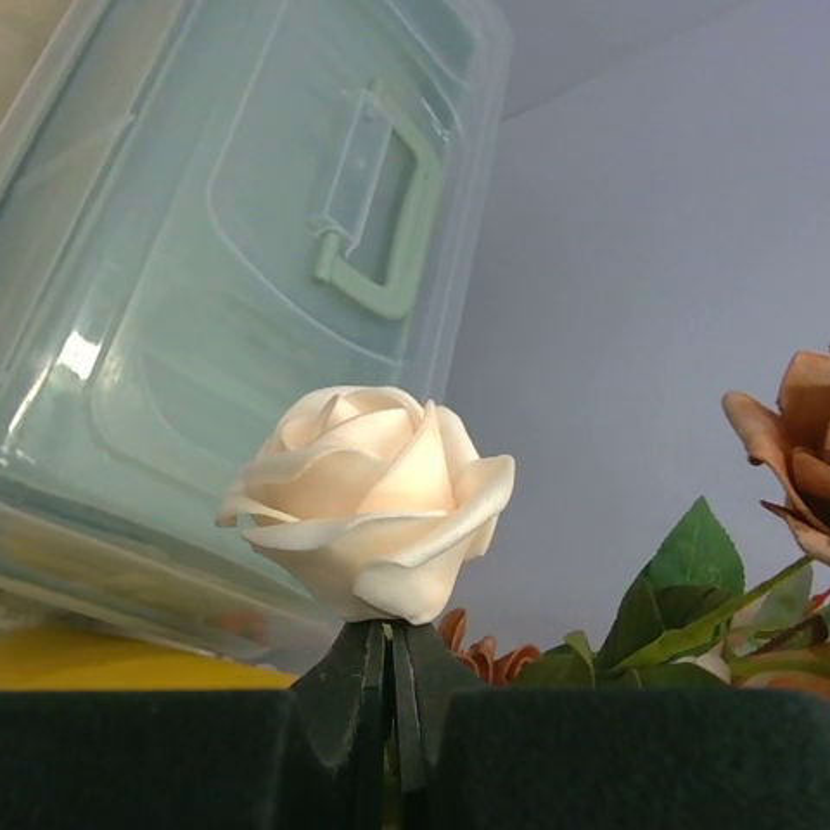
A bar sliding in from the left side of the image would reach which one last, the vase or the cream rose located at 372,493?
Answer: The cream rose.
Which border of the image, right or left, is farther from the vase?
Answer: Right.
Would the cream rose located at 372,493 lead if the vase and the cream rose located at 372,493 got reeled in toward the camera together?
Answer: Yes.
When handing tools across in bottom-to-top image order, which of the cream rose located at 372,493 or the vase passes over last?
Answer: The cream rose.
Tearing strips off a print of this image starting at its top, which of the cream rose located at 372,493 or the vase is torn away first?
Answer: The cream rose.
